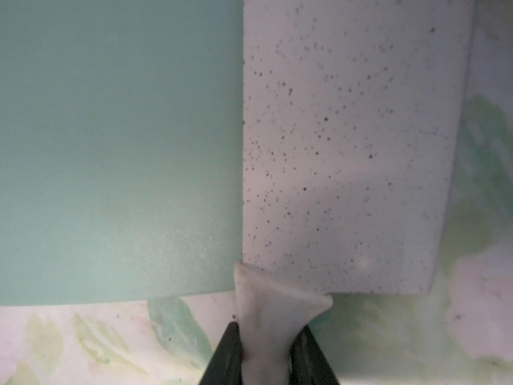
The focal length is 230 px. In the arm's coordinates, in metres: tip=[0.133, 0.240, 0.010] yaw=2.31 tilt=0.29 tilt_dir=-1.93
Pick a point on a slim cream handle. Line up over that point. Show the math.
Slim cream handle: pixel (264, 321)
Going straight down, the gripper lands at: (261, 328)
Error right in the image ≈ 0.003 m
Error up in the image ≈ 0.012 m
Image right, in the arm's axes = (cos(yaw), sin(yaw)) = (cos(2.31), sin(2.31)) = (-0.674, 0.739)
Image up, in the arm's axes = (-sin(yaw), cos(yaw)) = (-0.739, -0.674)
Move = error right × image right + error up × image up = 0.003 × (-0.674, 0.739) + 0.012 × (-0.739, -0.674) = (-0.011, -0.006) m
New position = tip + move = (0.133, 0.240) + (-0.011, -0.006) = (0.122, 0.234) m
Length of the move = √((-0.011)² + (-0.006)²) = 0.013 m
Lined up already (within 0.02 m)? 0.013 < 0.02, so yes
